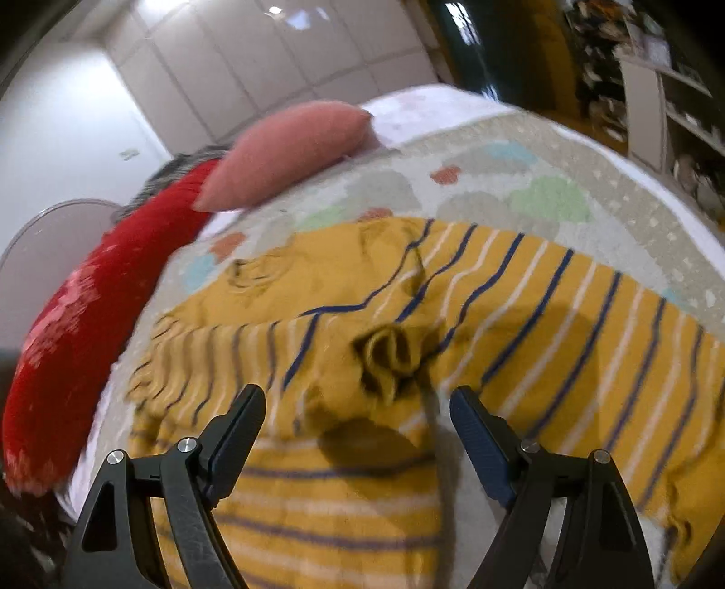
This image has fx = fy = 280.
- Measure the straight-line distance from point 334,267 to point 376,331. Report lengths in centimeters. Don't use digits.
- thirteen centimetres
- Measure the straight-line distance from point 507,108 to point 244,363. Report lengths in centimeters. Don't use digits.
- seventy-one centimetres
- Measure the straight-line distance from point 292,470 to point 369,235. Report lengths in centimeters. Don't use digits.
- twenty-two centimetres
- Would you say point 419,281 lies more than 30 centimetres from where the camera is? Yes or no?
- no
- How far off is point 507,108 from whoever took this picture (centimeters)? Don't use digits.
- forty-four centimetres
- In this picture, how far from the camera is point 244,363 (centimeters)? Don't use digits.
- twenty-one centimetres
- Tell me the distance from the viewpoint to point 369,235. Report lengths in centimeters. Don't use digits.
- twenty-seven centimetres
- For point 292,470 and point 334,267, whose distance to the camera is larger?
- point 334,267
